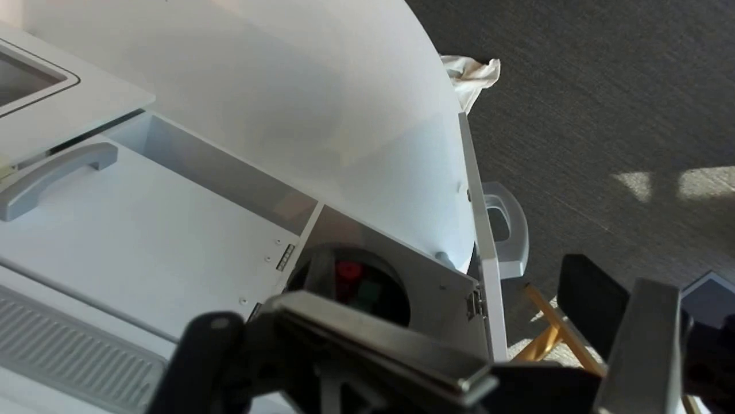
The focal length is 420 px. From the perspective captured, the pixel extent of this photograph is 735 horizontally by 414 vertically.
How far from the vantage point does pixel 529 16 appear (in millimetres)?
1168

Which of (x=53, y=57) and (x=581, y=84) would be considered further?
(x=581, y=84)

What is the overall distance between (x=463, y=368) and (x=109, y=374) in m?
0.277

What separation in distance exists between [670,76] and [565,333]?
0.853 m

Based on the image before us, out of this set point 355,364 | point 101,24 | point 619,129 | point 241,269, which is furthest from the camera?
point 619,129

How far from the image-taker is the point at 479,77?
1.238 m

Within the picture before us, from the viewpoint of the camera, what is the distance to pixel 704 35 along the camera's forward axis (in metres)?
1.137

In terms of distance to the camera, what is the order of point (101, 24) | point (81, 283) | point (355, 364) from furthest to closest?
point (101, 24) > point (81, 283) > point (355, 364)

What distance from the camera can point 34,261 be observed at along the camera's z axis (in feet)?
0.995

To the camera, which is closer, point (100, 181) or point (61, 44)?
point (100, 181)

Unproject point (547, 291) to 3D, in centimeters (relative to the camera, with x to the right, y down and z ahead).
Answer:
(68.1, 31.3, 161.3)

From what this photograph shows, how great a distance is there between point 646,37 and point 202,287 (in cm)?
131.6

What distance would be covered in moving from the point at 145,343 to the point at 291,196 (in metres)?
0.299

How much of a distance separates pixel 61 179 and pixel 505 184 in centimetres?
128.0

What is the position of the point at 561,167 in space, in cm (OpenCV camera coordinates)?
(62.2, -13.8, 136.8)

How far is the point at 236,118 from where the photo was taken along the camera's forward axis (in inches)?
23.81

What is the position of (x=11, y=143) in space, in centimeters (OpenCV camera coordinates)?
(-31.1, -5.7, 36.6)

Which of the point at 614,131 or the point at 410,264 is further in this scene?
the point at 614,131

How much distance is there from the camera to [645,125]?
127.2 centimetres

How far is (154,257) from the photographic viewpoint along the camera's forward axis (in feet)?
1.167

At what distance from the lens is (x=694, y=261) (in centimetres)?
148.7

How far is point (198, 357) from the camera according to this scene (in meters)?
0.098

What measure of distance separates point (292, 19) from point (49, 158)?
0.313 m
